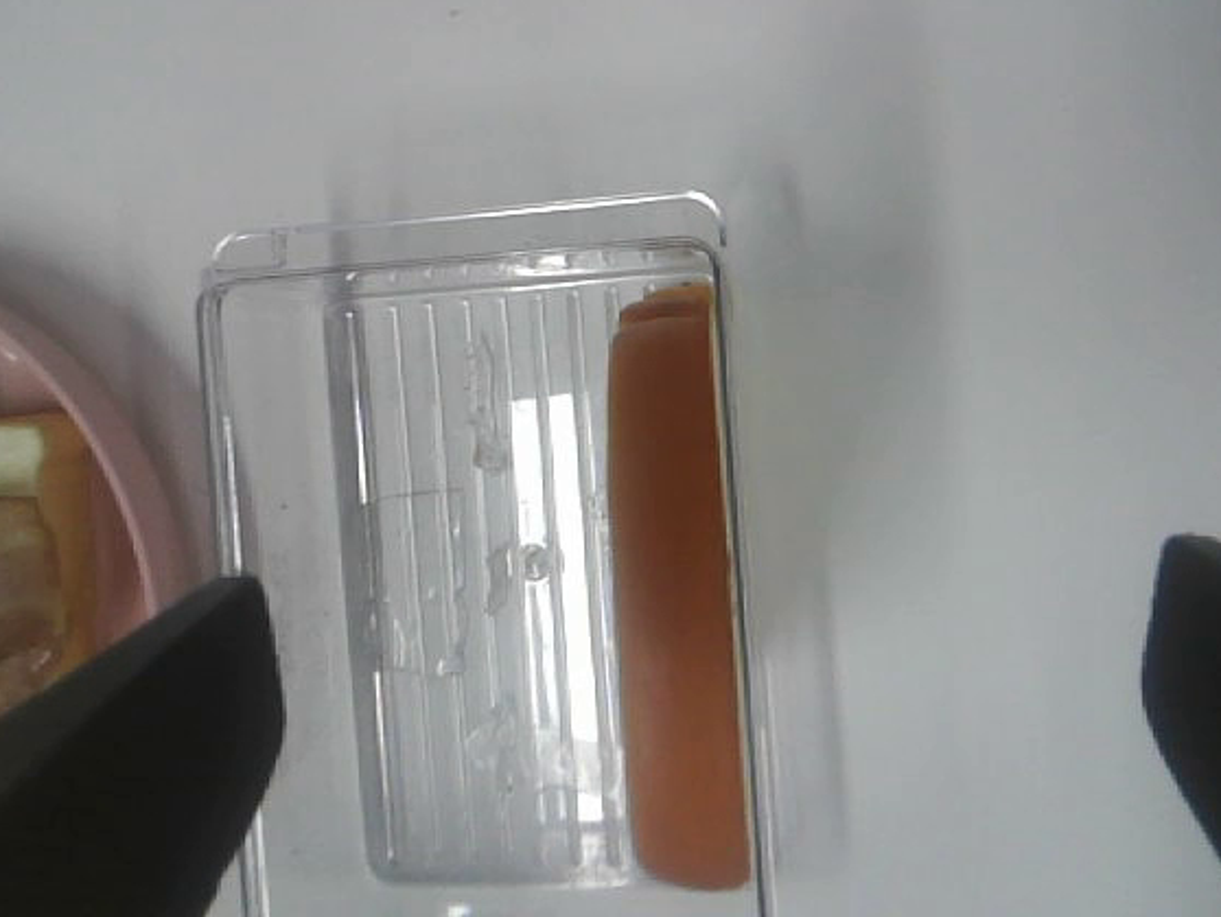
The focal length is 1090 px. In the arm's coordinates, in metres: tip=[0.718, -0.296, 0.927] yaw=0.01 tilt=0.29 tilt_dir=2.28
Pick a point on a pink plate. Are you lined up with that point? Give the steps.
Pink plate: pixel (38, 375)
Spot straight below the gripper: (806, 369)
Gap right in the picture ≈ -0.210 m
Gap up in the picture ≈ -0.003 m
Picture right, in the arm's axes = (cos(yaw), sin(yaw)) = (cos(0.01), sin(0.01)) = (1.000, 0.010)
Picture up, in the arm's axes = (-sin(yaw), cos(yaw)) = (-0.010, 1.000)
Move = gap right × picture right + gap up × picture up = -0.210 × (1.000, 0.010) + (-0.003) × (-0.010, 1.000) = (-0.210, -0.005) m
New position = tip + move = (0.718, -0.296) + (-0.210, -0.005) = (0.508, -0.301) m
Length of the move = √((-0.210)² + (-0.005)²) = 0.210 m
Lined up (within 0.02 m)? 0.210 ≥ 0.02, so no
